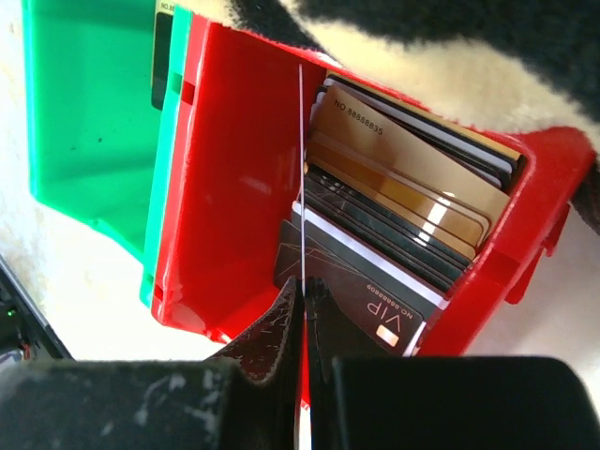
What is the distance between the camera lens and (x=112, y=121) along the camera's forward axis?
9.80 inches

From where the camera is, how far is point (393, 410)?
0.031m

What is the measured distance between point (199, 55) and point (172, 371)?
0.122 metres

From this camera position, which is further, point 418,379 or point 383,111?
point 383,111

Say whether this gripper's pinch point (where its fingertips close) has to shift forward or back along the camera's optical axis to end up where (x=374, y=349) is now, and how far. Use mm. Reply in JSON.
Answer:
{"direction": "back", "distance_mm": 67}

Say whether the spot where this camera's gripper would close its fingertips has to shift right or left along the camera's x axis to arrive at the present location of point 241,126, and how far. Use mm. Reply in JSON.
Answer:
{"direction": "left", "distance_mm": 26}

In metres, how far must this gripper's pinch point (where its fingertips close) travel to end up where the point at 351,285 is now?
0.053

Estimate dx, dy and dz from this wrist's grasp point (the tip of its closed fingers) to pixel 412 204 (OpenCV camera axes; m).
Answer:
(0.042, -0.030, 0.014)

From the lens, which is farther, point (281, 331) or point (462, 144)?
point (462, 144)

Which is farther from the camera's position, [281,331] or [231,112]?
[231,112]

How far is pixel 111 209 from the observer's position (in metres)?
0.281

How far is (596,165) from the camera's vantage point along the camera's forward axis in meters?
0.075

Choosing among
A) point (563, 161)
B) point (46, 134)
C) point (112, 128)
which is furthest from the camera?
point (112, 128)

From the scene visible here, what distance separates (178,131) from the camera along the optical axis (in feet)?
0.488

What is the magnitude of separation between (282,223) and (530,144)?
144 millimetres

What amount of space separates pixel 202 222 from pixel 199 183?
2.0 cm

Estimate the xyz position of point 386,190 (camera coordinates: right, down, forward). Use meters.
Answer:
(0.036, -0.014, 0.168)

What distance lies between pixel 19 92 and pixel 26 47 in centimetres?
25.1

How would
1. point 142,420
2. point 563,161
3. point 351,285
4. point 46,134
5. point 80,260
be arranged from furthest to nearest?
point 80,260 → point 46,134 → point 351,285 → point 563,161 → point 142,420

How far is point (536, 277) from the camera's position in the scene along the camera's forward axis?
0.521ft

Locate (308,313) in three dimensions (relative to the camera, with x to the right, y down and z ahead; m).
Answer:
(0.002, 0.023, 0.107)

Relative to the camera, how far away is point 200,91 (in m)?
0.137

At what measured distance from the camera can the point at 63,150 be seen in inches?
9.31

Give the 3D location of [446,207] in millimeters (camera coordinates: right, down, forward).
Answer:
(57, -7, 154)

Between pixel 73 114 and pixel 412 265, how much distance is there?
0.656 feet

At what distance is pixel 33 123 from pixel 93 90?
0.116 ft

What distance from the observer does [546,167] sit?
79mm
